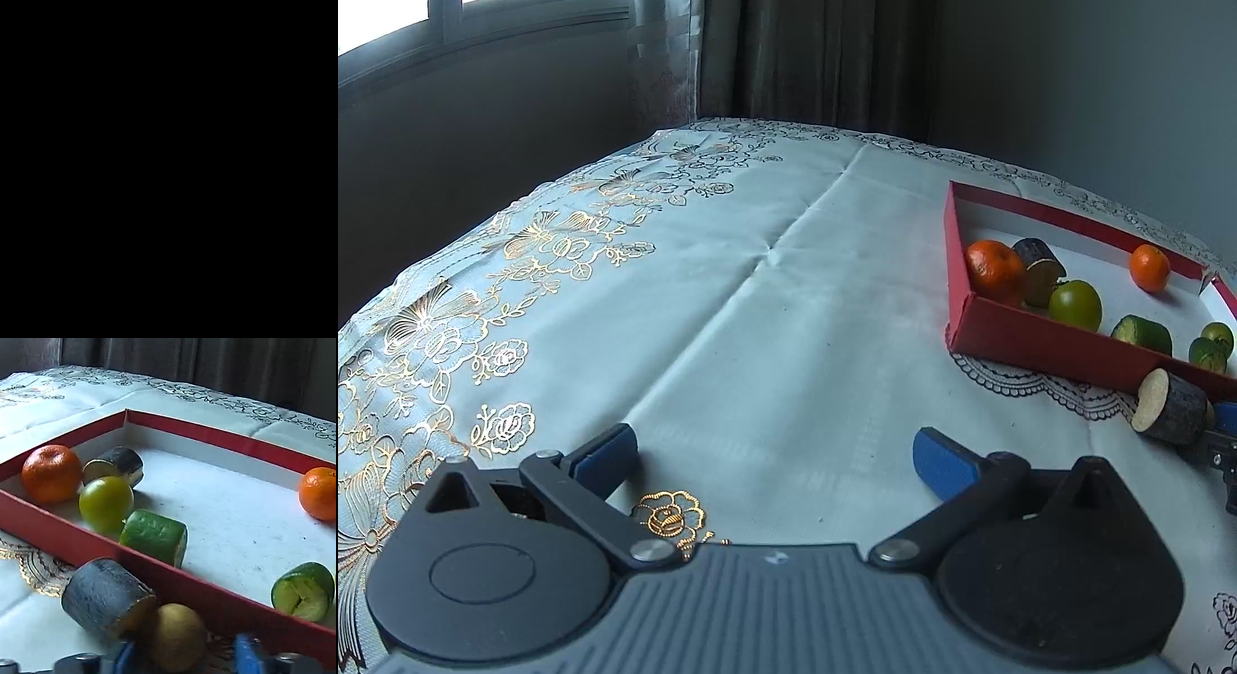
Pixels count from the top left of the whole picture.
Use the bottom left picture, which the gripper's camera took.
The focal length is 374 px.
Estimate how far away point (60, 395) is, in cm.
48.9
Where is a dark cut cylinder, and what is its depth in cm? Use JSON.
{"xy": [101, 601], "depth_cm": 15.2}
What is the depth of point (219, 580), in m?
0.21
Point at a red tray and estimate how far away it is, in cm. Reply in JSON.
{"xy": [31, 511], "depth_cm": 19.6}
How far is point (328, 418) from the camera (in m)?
1.15
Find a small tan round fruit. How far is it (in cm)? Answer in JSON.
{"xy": [178, 639], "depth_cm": 14.9}
